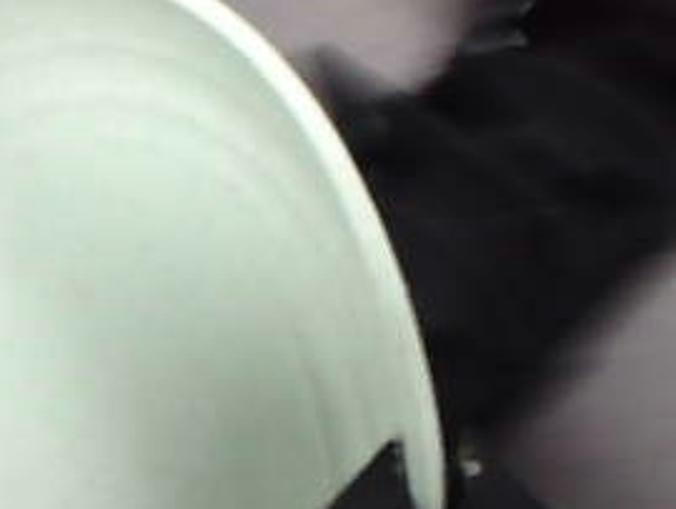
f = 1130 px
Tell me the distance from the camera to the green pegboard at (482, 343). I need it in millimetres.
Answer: Not found.
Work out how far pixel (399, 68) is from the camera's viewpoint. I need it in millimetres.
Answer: 441
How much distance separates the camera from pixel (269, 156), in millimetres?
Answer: 161
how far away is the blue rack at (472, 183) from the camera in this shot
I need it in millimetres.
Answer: Blue rack not found.
